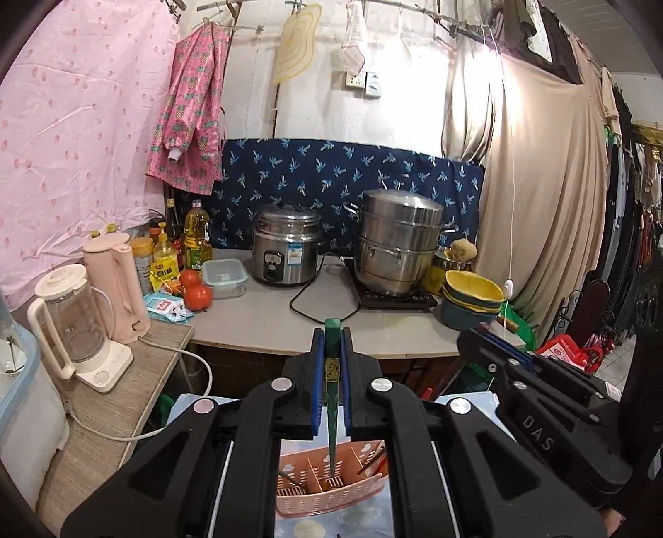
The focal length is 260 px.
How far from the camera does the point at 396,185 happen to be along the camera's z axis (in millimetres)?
1030

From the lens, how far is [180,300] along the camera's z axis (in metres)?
0.64

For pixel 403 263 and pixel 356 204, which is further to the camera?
pixel 356 204

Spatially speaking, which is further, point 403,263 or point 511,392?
point 403,263

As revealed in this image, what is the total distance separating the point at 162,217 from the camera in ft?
2.71

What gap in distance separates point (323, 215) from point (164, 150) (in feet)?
2.33

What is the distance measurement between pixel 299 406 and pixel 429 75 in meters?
1.40

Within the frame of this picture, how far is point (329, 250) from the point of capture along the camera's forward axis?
118.5 centimetres

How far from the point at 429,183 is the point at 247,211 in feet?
2.67

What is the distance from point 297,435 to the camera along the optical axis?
0.218 feet

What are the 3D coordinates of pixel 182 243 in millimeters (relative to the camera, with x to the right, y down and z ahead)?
(-563, -93, 841)

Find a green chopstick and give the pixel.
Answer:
[332,397]

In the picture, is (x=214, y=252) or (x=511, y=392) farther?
(x=214, y=252)

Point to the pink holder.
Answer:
(332, 493)

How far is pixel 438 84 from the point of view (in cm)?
93.9

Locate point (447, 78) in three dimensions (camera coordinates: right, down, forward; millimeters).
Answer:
(582, -955, 916)

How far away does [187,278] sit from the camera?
2.336ft

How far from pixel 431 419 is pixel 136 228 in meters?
1.07

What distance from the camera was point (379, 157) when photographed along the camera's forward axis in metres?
0.98
